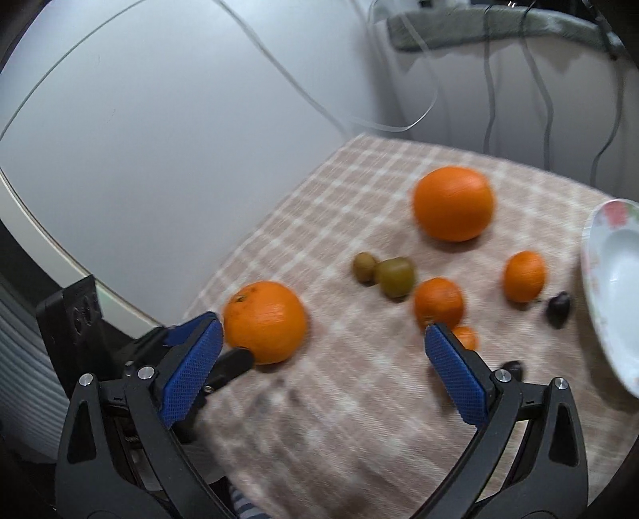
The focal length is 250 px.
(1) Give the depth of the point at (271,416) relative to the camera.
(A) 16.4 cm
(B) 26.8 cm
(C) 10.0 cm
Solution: (A)
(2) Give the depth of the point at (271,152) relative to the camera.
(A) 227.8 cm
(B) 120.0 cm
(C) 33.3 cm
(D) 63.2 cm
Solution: (C)
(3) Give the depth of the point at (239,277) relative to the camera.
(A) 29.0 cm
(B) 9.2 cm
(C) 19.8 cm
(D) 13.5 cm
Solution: (A)
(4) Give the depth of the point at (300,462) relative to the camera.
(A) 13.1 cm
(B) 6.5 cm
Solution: (A)
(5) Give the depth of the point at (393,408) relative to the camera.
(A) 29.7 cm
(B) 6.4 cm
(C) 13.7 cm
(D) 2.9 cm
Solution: (C)
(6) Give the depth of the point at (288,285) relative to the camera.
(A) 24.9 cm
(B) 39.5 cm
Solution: (A)
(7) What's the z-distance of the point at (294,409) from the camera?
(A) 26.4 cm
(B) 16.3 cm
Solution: (B)
